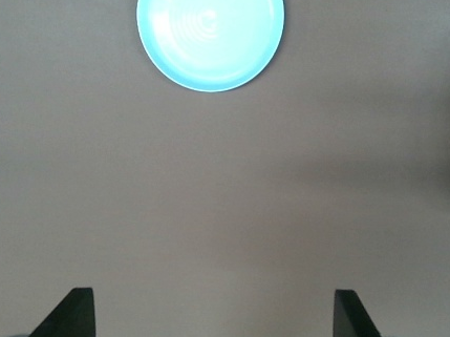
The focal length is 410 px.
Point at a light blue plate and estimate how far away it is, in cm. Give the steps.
Pixel: (211, 12)
Endpoints: (137, 14), (283, 14)
Apparent span = 283 - 137 = 146 px
True span: about 18.5 cm
Depth = focal length * true span / apparent span = 410 * 18.5 / 146 = 52.0 cm
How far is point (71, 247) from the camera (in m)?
0.622
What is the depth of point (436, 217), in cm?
57.6
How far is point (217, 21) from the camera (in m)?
0.523
